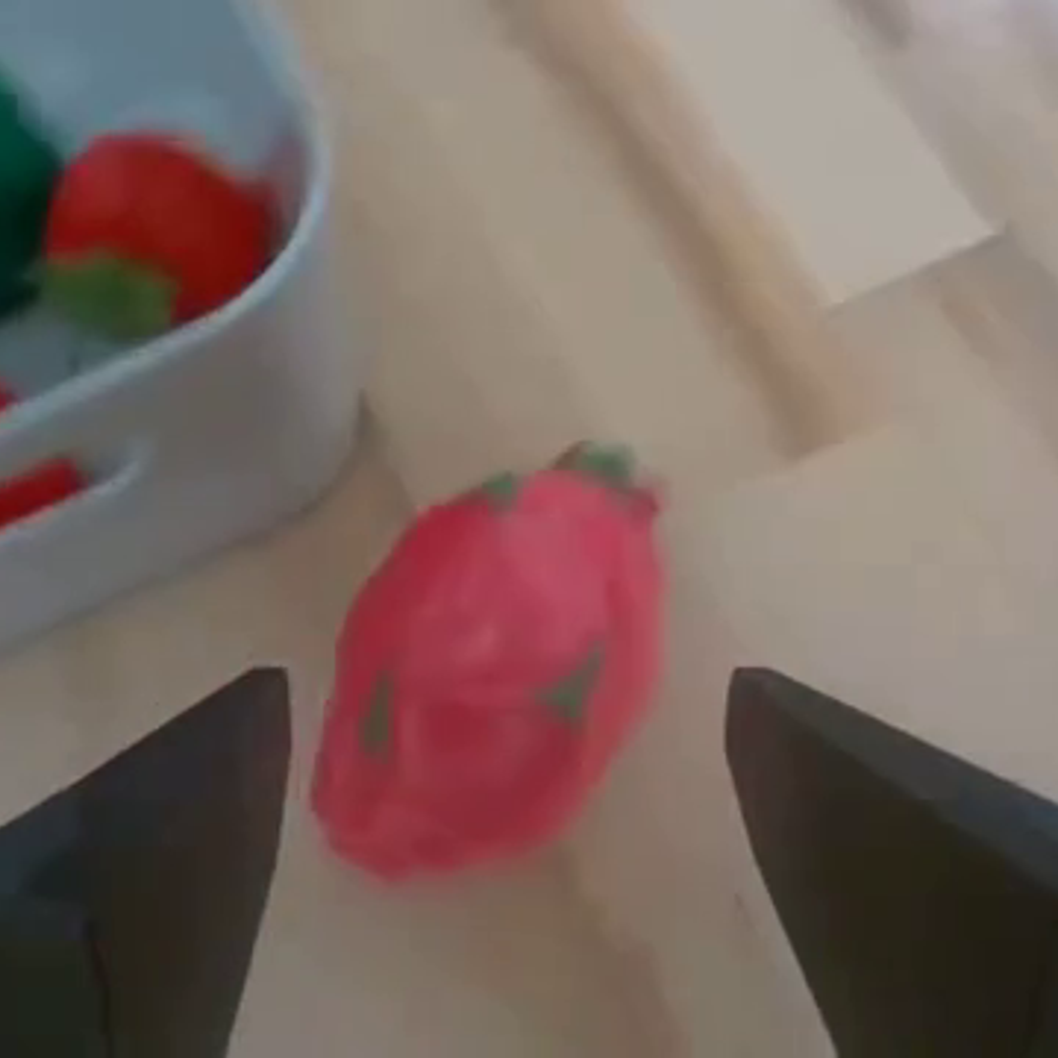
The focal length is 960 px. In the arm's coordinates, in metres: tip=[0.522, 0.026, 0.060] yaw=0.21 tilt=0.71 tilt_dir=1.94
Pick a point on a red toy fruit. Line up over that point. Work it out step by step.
Red toy fruit: pixel (504, 630)
Going straight down, the gripper lands at: (534, 723)
Offset right in the picture ≈ -0.004 m
Offset up in the picture ≈ 0.012 m
Picture right, in the arm's axes = (cos(yaw), sin(yaw)) = (cos(0.21), sin(0.21)) = (0.978, 0.208)
Picture up, in the arm's axes = (-sin(yaw), cos(yaw)) = (-0.208, 0.978)
Move = offset right × picture right + offset up × picture up = -0.004 × (0.978, 0.208) + 0.012 × (-0.208, 0.978) = (-0.006, 0.011) m
Goal = tip + move = (0.522, 0.026) + (-0.006, 0.011) = (0.516, 0.037) m
Distance to move = √((-0.006)² + 0.011²) = 0.013 m
Lined up to begin with (within 0.02 m)? 0.013 < 0.02, so yes
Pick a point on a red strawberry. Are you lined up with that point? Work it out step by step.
Red strawberry: pixel (157, 245)
Going straight down, the gripper lands at: (534, 723)
Offset right in the picture ≈ -0.065 m
Offset up in the picture ≈ 0.085 m
Picture right, in the arm's axes = (cos(yaw), sin(yaw)) = (cos(0.21), sin(0.21)) = (0.978, 0.208)
Picture up, in the arm's axes = (-sin(yaw), cos(yaw)) = (-0.208, 0.978)
Move = offset right × picture right + offset up × picture up = -0.065 × (0.978, 0.208) + 0.085 × (-0.208, 0.978) = (-0.081, 0.070) m
Goal = tip + move = (0.522, 0.026) + (-0.081, 0.070) = (0.441, 0.096) m
Distance to move = √((-0.081)² + 0.070²) = 0.107 m
Lined up (within 0.02 m)? 0.107 ≥ 0.02, so no
